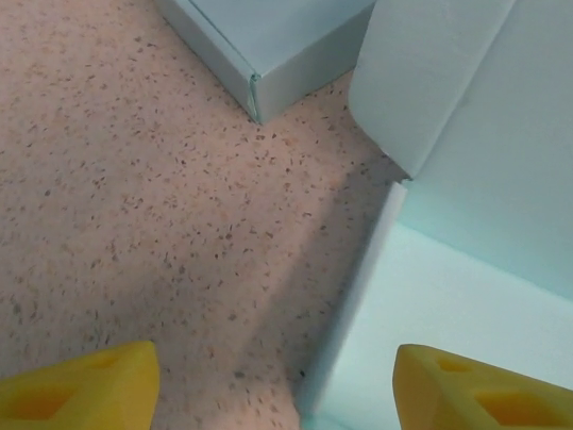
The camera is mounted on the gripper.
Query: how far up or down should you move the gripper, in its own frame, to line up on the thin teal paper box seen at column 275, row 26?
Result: Up 6.2 cm.
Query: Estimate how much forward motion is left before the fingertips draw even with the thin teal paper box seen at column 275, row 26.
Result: 15.7 cm.
